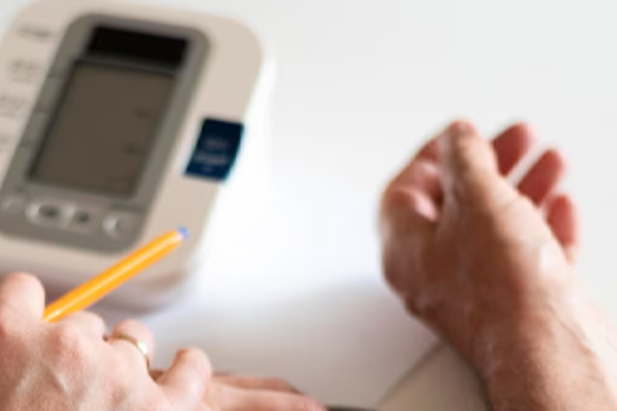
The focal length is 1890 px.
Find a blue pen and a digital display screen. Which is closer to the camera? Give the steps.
Blue pen: at (49, 314), depth: about 76.3 cm
Digital display screen: at (103, 128), depth: about 88.9 cm
Compare the depths: 76.3 < 88.9
Closer to the camera: blue pen
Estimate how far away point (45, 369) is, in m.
0.72
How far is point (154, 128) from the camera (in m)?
0.88
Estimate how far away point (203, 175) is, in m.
0.86
